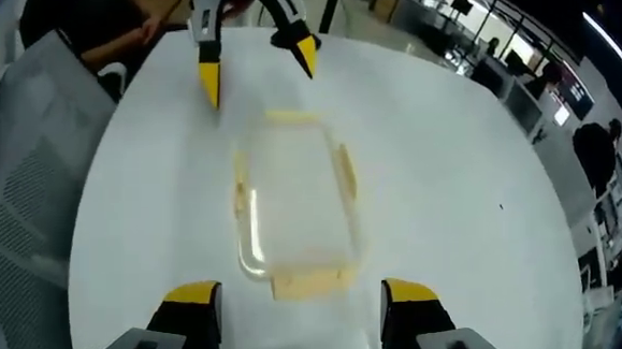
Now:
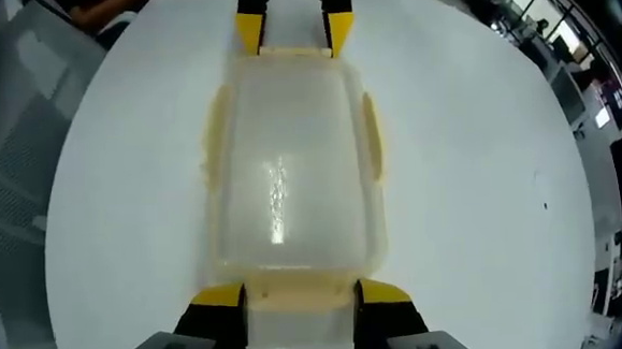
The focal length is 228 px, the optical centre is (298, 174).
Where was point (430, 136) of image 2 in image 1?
[392, 168]
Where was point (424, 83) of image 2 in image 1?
[384, 127]
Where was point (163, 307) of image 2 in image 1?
hidden
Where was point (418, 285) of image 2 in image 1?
[401, 271]
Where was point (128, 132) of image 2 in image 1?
[158, 177]
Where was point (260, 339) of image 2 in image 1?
[293, 326]
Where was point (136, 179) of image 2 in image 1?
[174, 215]
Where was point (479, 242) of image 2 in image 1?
[443, 237]
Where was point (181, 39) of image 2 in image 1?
[189, 99]
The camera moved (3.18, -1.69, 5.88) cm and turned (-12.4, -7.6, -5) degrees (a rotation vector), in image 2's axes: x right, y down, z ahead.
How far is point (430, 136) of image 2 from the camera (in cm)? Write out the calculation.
In image 1: (392, 168)
Lens distortion: too large to triangulate
Estimated depth ≈ 17.7 cm
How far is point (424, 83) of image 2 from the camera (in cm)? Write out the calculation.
In image 1: (384, 127)
Lens distortion: too large to triangulate
Estimated depth ≈ 20.3 cm
